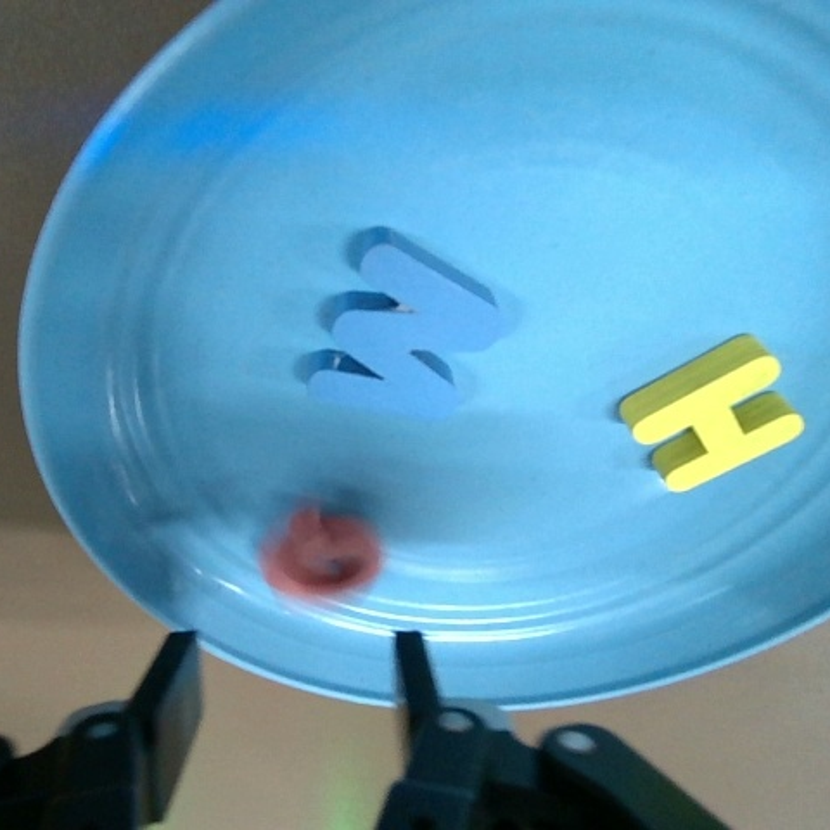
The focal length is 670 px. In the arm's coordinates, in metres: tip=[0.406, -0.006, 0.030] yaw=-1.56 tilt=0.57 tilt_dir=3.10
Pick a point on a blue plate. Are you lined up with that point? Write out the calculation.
Blue plate: pixel (217, 156)
Going straight down, the gripper lands at: (299, 601)
Gap right in the picture ≈ -0.010 m
Gap up in the picture ≈ 0.112 m
Picture right, in the arm's axes = (cos(yaw), sin(yaw)) = (cos(-1.56), sin(-1.56)) = (0.011, -1.000)
Picture up, in the arm's axes = (-sin(yaw), cos(yaw)) = (1.000, 0.011)
Move = gap right * picture right + gap up * picture up = -0.010 * (0.011, -1.000) + 0.112 * (1.000, 0.011) = (0.112, 0.011) m
Goal = tip + move = (0.406, -0.006) + (0.112, 0.011) = (0.518, 0.005) m
Distance to move = sqrt(0.112^2 + 0.011^2) = 0.113 m
Lined up (within 0.02 m)? 0.113 >= 0.02, so no
